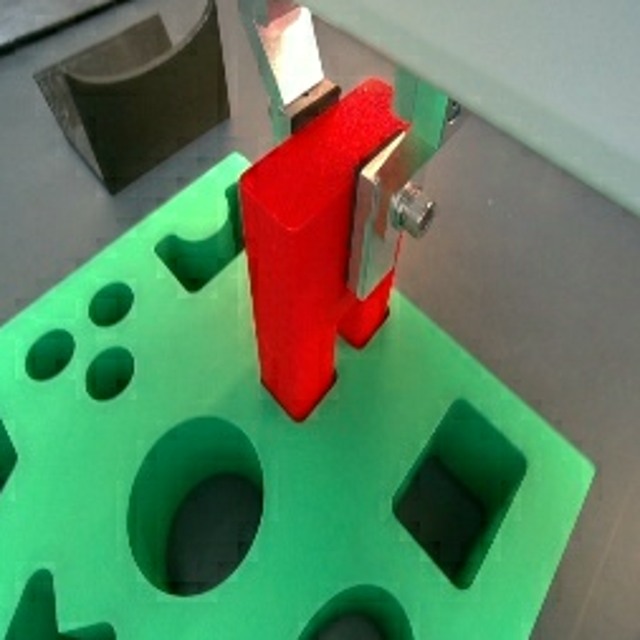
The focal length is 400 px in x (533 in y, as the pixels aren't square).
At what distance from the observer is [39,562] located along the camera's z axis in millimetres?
140

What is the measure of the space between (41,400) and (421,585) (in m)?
0.17

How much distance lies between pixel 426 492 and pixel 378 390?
0.197ft

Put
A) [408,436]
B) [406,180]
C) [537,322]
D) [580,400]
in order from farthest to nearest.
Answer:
[537,322], [580,400], [408,436], [406,180]

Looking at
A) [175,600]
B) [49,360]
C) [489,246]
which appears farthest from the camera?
[489,246]

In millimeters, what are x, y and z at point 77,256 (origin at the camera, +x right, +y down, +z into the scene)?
(-174, -34, 278)

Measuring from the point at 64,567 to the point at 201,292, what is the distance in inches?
4.07

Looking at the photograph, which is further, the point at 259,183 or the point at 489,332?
the point at 489,332

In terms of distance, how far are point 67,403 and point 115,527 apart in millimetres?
51

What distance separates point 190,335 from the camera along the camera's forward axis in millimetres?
187

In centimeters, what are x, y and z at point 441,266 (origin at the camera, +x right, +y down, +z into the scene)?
(8.4, -2.8, 27.7)

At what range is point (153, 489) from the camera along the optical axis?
169mm

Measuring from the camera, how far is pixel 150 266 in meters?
0.21

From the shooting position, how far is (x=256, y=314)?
14.8cm

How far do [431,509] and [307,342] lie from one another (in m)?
0.11

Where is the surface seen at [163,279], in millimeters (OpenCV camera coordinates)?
(-81, -16, 203)

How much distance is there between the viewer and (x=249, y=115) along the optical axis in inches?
14.19

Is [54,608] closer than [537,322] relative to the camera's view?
Yes

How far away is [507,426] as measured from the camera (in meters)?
0.17

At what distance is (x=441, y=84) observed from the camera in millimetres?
73

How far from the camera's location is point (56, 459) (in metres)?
0.16

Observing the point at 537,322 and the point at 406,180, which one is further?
the point at 537,322

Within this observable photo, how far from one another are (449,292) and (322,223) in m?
0.17
